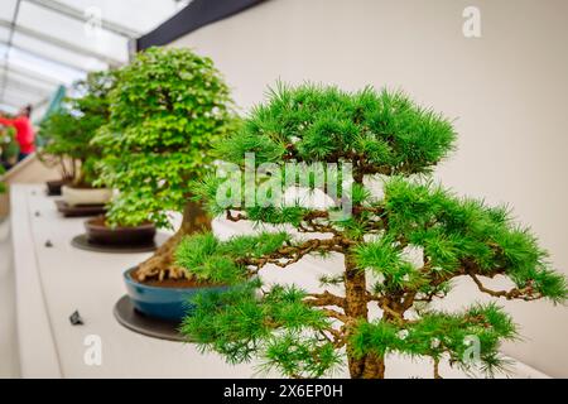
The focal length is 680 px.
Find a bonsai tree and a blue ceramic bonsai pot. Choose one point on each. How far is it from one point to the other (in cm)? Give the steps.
Bonsai tree: at (162, 144), depth ≈ 226.0 cm
Blue ceramic bonsai pot: at (163, 298), depth ≈ 223.1 cm
Difference across the image ≈ 50.9 cm
Depth difference = 226.0 − 223.1 = 2.9 cm
Total distance = √(difference across the image² + depth difference²) = √(50.9² + 2.9²) = 51.0 cm
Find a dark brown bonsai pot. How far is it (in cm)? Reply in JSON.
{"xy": [119, 234], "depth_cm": 345.1}
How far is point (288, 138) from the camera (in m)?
1.416
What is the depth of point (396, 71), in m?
2.442
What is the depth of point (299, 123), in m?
1.417
